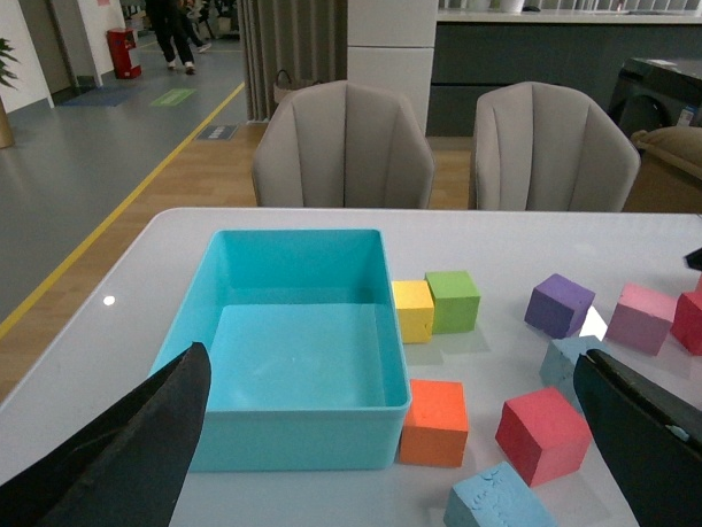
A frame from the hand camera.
**How far into the scene is the point at column 631, row 255, counting from the camera?
1: 32.2 inches 2: 55.5 inches 3: 165.3 inches 4: 95.8 inches**
1: 32.2 inches

**How much distance lies between the point at column 427, row 168 and the point at column 461, row 456, point to point?
1: 97.0 inches 2: 64.0 inches 3: 27.9 inches 4: 42.2 inches**
3: 27.9 inches

**I want the depth gap: how far behind the point at column 461, row 456 is the point at column 336, row 316?
1: 8.2 inches 2: 4.4 inches**
1: 8.2 inches

**What distance is the point at column 345, row 277 from the camera at?
1: 17.3 inches 2: 11.1 inches 3: 27.1 inches**
3: 27.1 inches

**Is the point at column 645, row 278 nearer than 41 inches to the camera or not?
1: Yes 2: No**
1: Yes

